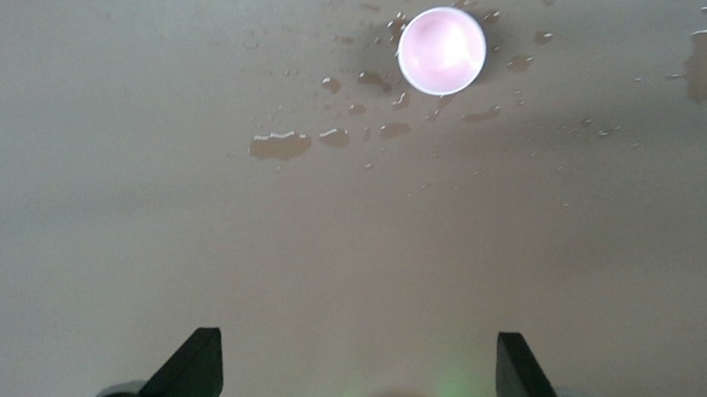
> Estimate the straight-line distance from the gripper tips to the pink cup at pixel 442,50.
Around 336 mm to the pink cup at pixel 442,50.
